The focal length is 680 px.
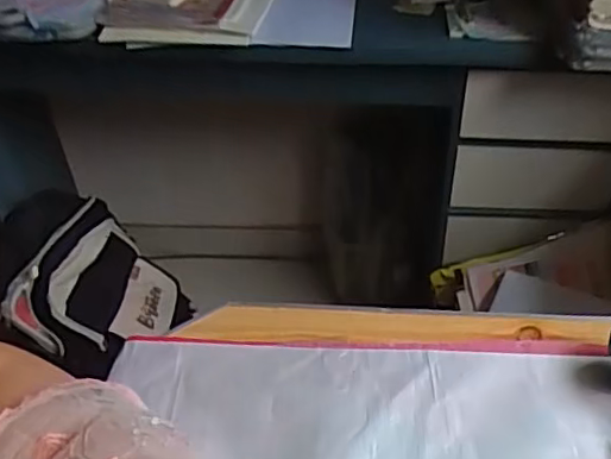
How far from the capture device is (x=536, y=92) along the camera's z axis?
3.652 ft

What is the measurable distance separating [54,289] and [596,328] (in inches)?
45.70

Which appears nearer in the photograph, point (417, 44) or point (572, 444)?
point (572, 444)

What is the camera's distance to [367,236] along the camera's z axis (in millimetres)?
1574

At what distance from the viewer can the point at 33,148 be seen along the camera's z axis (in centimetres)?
139.5

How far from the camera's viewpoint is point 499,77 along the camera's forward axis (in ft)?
3.617

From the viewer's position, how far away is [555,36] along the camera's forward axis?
1062 millimetres

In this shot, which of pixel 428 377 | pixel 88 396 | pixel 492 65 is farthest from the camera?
pixel 492 65

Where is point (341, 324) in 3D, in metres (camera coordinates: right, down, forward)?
(0.028, 0.071, 0.501)

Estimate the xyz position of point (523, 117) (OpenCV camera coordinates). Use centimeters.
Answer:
(37.3, -18.9, 115.3)

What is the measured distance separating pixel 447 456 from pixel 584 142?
90.7 cm

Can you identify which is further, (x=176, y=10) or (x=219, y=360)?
(x=176, y=10)

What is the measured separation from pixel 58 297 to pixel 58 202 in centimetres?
18.9

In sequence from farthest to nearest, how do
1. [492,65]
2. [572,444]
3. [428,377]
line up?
[492,65]
[428,377]
[572,444]

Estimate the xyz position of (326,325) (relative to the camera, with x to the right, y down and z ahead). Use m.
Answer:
(0.016, 0.072, 0.501)

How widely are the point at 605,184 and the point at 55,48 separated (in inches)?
37.17

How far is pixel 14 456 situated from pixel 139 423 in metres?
0.062

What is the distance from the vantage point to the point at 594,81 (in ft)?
3.527

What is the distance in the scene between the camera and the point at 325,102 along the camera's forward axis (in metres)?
1.146

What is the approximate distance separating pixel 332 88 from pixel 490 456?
0.805m

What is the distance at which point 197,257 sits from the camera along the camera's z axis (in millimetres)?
1876

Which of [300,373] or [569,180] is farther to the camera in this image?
[569,180]

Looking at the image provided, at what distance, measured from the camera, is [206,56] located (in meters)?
1.097
